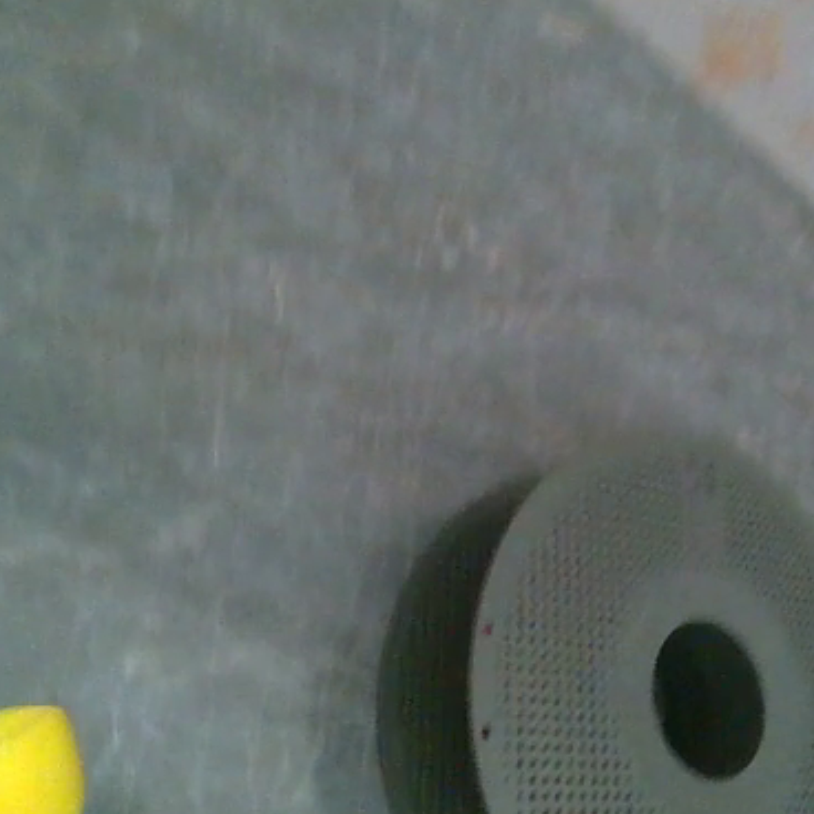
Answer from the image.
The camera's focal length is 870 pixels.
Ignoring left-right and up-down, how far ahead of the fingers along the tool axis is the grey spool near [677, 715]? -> about 18.2 centimeters
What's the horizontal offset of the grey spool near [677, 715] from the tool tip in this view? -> right: 6.5 centimeters
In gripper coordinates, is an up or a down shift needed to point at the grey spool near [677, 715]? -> down
